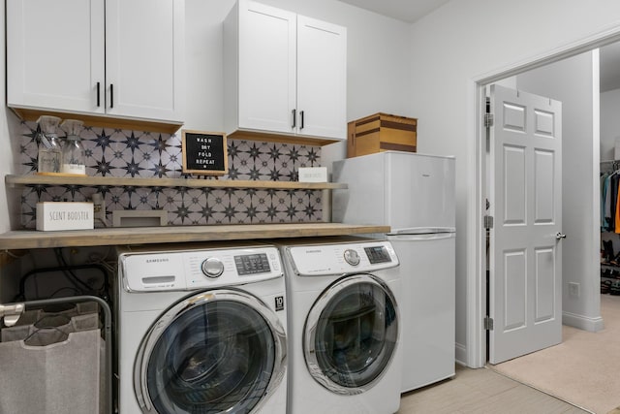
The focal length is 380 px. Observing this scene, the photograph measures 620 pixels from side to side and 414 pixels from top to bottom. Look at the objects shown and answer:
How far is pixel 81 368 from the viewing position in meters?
1.44

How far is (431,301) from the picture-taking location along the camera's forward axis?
2.47 m

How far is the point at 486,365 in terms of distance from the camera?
283 cm

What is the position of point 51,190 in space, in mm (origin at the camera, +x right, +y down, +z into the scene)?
(-1410, -90, 2070)

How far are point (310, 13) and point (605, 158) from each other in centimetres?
532

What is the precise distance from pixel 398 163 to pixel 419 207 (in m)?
0.32

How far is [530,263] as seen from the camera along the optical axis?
3082mm

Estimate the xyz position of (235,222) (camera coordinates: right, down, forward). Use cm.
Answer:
(-50, 11, 257)

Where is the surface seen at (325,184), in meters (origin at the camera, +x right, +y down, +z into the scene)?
(0.10, -0.15, 2.56)

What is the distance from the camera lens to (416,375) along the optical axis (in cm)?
241

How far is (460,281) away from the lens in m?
2.87

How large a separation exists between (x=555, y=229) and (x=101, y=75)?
354cm

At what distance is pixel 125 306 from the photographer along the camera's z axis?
147cm

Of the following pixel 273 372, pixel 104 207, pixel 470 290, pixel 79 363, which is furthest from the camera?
pixel 470 290

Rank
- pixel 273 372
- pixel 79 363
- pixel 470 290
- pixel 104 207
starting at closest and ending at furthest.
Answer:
1. pixel 79 363
2. pixel 273 372
3. pixel 104 207
4. pixel 470 290

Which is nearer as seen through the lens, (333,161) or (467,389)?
(467,389)

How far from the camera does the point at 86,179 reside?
6.05ft

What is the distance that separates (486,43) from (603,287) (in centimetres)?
435

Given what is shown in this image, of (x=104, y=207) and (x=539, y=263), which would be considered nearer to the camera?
(x=104, y=207)

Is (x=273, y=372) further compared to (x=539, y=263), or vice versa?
(x=539, y=263)

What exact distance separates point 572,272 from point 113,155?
4.10 meters

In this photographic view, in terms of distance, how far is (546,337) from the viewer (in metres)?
3.17

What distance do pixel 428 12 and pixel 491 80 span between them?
906 mm
